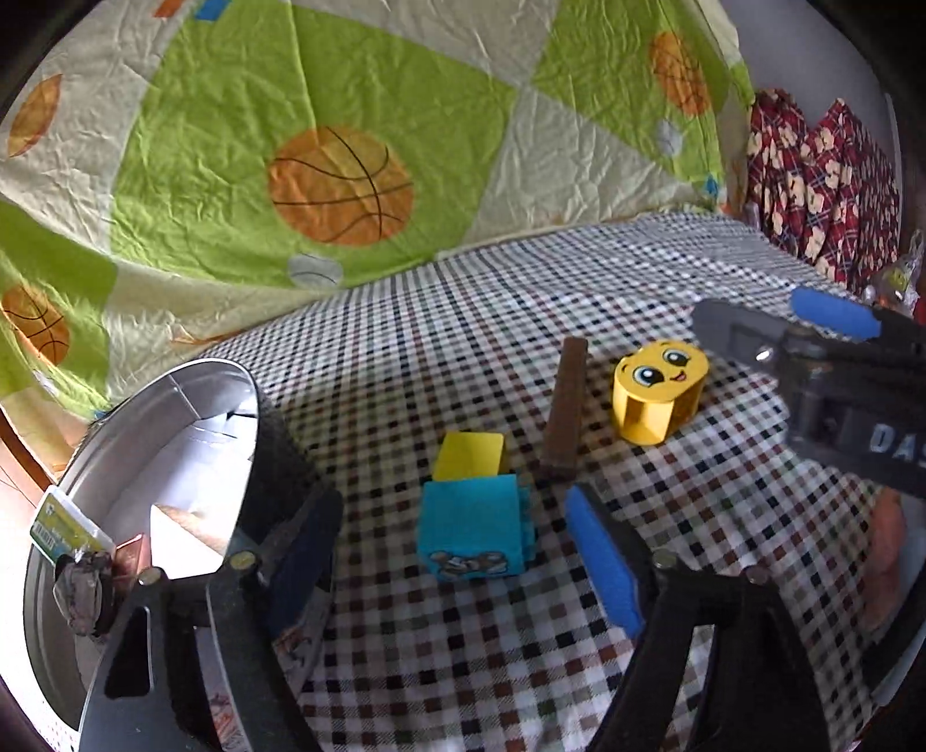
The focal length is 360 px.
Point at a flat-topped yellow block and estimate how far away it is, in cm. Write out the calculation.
Position in the image: (469, 454)
Endpoints: (437, 456), (503, 453)
Size in pixels = sqrt((503 - 437)**2 + (456 - 453)**2) = 66 px
Physical size ~ 3.0 cm
Distance = focal length * physical size / size in pixels = 360 * 3.0 / 66 = 16.4 cm
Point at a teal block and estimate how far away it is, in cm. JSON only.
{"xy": [472, 527], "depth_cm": 12.2}
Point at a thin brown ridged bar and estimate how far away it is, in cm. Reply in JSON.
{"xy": [568, 399], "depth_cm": 17.1}
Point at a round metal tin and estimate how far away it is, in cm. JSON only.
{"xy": [174, 405], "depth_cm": 23.0}
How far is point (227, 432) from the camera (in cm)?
23.0
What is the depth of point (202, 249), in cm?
31.1
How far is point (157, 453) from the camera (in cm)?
23.4
